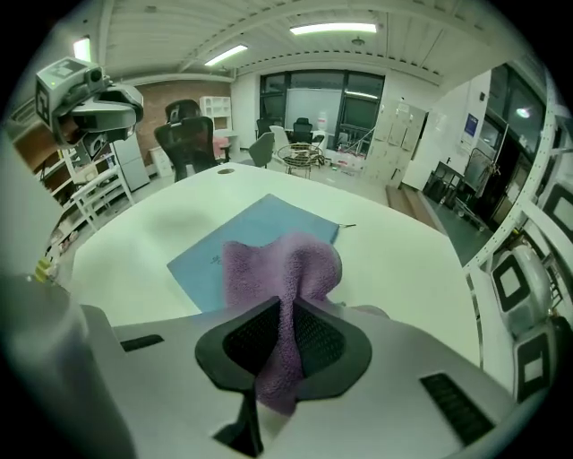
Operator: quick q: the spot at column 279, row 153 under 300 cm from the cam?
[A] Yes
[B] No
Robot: [A] Yes
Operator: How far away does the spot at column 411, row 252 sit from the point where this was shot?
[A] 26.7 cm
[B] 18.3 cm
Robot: [B] 18.3 cm
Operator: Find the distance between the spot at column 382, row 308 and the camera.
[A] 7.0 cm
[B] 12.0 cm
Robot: [B] 12.0 cm
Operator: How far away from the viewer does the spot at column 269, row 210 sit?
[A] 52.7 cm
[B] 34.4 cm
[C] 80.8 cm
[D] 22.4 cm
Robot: [D] 22.4 cm
